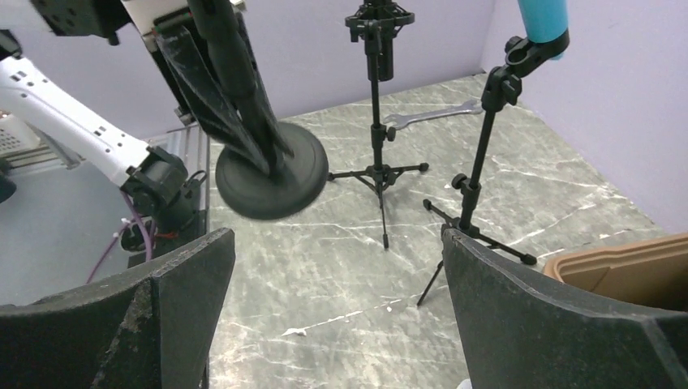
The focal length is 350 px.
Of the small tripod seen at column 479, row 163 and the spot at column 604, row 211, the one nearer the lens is the small tripod seen at column 479, row 163.
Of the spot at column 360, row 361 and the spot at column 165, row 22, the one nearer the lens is the spot at column 165, row 22.
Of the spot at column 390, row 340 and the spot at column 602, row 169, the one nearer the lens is the spot at column 390, row 340.
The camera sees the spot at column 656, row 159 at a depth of 21.0 inches.
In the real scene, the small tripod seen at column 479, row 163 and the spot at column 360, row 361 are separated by 11.4 inches, point to point.
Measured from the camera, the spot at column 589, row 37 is 23.5 inches away.
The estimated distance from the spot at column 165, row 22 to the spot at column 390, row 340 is 16.9 inches.
